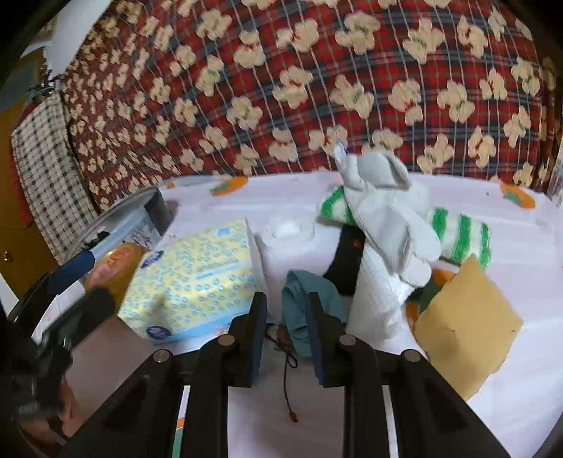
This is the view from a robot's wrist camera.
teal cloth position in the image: [298, 303]
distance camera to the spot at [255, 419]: 109 mm
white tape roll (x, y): [288, 232]
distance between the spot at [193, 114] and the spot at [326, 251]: 401 mm
